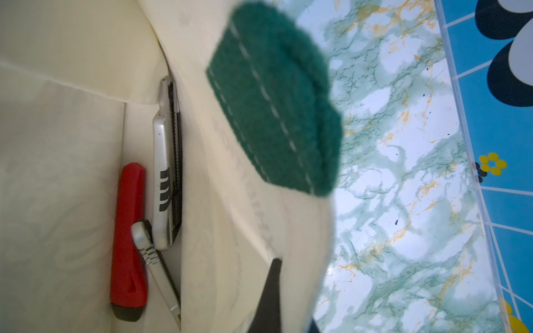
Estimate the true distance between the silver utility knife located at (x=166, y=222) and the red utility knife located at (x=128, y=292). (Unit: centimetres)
about 8.0 cm
